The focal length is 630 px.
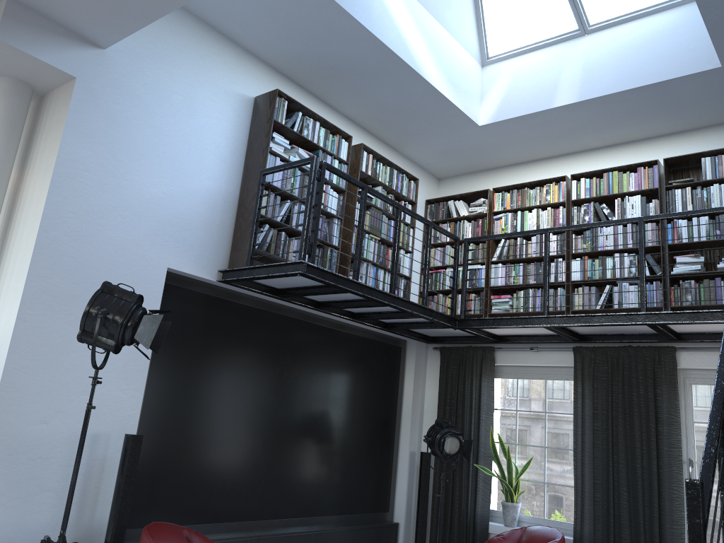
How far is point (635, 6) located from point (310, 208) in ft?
11.8

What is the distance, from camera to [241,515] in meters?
5.17

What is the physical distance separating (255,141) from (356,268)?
1.45 m

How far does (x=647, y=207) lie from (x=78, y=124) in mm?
4988

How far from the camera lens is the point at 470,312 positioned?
6.86m

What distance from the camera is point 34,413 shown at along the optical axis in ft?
12.7

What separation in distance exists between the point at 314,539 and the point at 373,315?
2.10 metres

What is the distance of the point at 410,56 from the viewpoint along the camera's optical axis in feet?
18.3

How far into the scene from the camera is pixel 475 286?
690 centimetres

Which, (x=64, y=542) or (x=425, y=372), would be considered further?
(x=425, y=372)

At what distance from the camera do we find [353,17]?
4.99m

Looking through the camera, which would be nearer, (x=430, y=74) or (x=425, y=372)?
(x=430, y=74)

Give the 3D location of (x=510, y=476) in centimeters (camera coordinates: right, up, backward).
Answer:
(149, -230, -626)

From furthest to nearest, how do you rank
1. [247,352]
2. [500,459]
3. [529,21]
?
[500,459] → [529,21] → [247,352]

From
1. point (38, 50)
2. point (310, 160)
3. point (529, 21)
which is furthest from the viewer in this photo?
point (529, 21)

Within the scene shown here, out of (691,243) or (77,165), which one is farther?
(691,243)

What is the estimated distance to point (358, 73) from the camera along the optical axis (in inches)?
228

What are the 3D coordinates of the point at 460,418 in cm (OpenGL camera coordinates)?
(106, -185, -674)

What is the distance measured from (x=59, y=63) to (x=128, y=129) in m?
0.61

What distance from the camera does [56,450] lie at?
395 cm

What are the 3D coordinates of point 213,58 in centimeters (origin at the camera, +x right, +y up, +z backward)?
(-125, 159, -528)

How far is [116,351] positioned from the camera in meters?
3.65

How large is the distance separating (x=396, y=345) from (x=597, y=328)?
7.30ft
